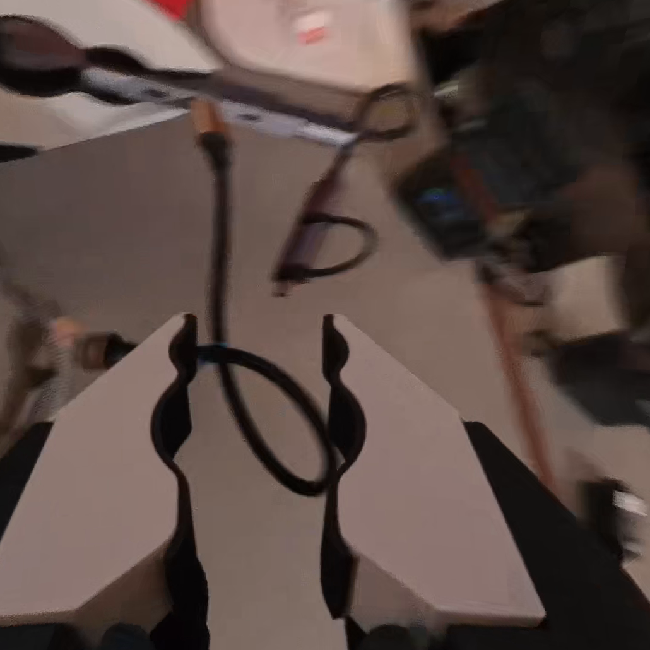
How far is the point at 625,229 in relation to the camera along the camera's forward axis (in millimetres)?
462

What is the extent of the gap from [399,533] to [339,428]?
0.02 meters

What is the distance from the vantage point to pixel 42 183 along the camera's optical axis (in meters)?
0.26

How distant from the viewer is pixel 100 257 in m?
0.26

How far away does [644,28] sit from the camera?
2.11m

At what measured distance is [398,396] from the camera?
4.04 inches

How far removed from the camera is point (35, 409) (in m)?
0.23

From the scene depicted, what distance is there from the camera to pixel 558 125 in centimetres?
36.4

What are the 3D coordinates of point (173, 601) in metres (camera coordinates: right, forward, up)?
(-0.022, 0.066, -0.039)

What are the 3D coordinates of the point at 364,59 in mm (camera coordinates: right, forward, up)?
(24, 411, 198)

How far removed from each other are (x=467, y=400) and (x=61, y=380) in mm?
280

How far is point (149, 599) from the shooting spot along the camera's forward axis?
0.213ft

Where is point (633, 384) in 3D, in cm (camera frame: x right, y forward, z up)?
(21.1, 38.8, -4.6)

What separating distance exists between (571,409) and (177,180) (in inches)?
14.37

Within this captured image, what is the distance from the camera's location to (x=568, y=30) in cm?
49.3
